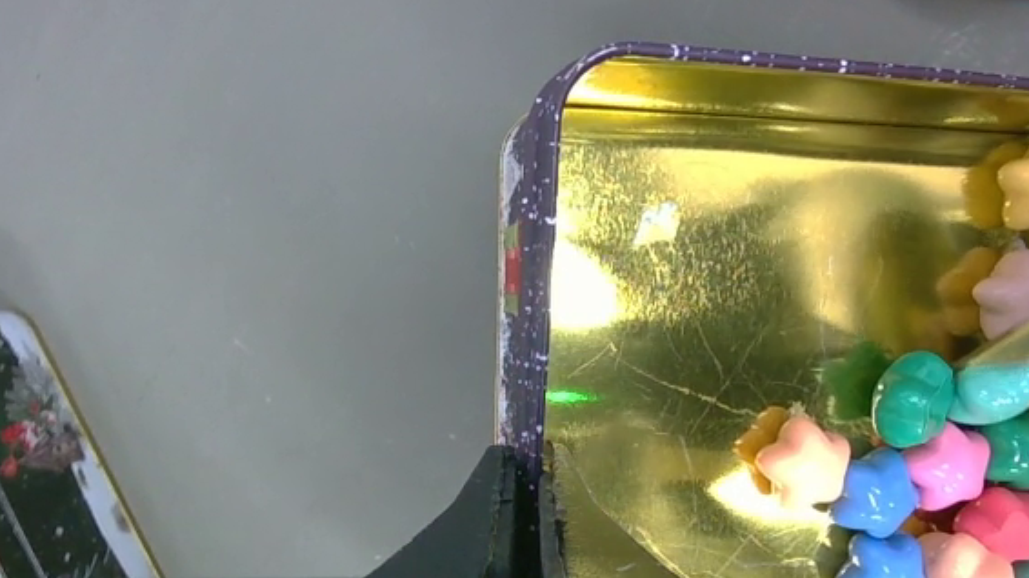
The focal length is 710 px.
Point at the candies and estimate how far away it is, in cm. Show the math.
Pixel: (951, 482)
Opposite edges: (909, 477), (990, 453)
Apparent size = sqrt((990 - 909)^2 + (477 - 453)^2) = 84 px
True size: about 2.2 cm
Distance = focal length * true size / apparent size = 710 * 2.2 / 84 = 18.6 cm
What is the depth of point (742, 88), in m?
0.156
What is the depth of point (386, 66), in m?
0.236
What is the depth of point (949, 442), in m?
0.190
